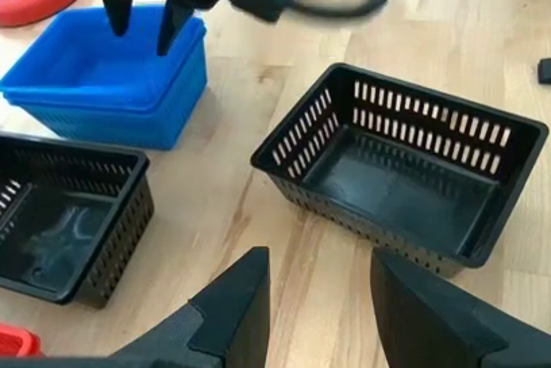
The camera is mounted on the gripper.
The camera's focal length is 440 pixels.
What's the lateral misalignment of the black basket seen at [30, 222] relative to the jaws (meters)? Seen from the wrist camera, the black basket seen at [30, 222] is offset from the fingertips by 0.217 meters left.
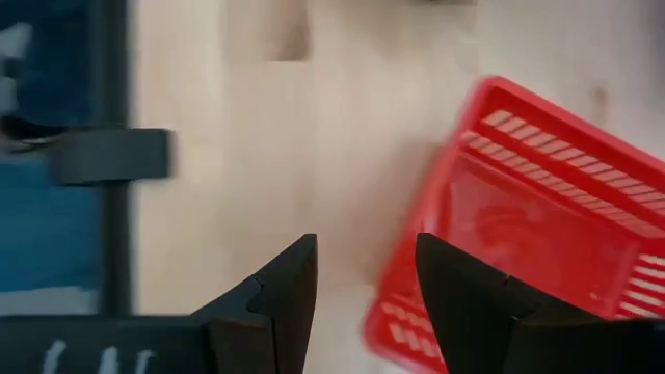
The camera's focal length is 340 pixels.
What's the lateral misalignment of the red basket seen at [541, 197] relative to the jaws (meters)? Seen from the wrist camera, the red basket is offset from the fingertips by 0.103 meters right.
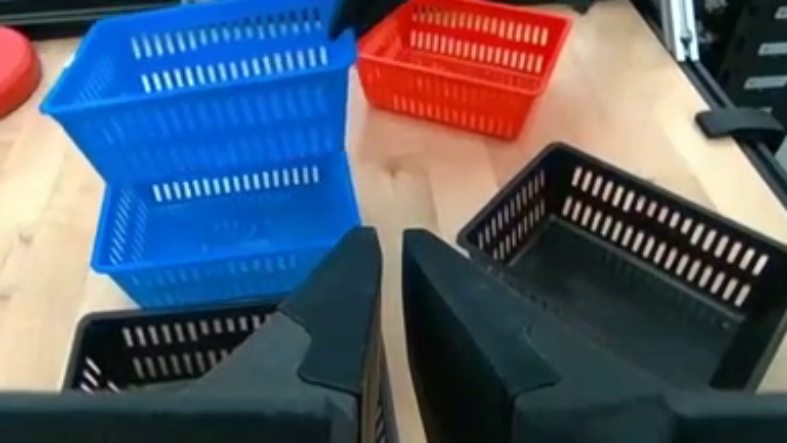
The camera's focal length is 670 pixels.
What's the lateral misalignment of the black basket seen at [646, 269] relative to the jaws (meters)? Seen from the wrist camera, the black basket seen at [646, 269] is offset from the fingertips by 0.183 meters right.
